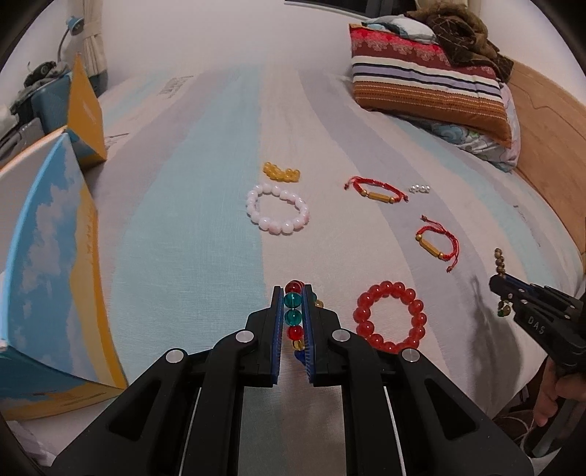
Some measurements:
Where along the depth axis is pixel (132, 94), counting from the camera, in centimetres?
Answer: The camera sees pixel (132, 94) at a depth of 60.5 centimetres.
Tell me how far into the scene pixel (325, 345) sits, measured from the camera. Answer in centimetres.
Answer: Looking through the camera, pixel (325, 345) is about 7.4 centimetres away.
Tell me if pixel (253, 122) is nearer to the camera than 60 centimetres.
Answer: yes
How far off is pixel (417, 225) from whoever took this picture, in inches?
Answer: The depth of pixel (417, 225) is 10.3 inches.
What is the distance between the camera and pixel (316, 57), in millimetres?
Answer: The camera is separated from pixel (316, 57) by 852 millimetres.
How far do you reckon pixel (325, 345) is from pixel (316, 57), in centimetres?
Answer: The direct distance between pixel (325, 345) and pixel (316, 57) works out to 124.3 centimetres.
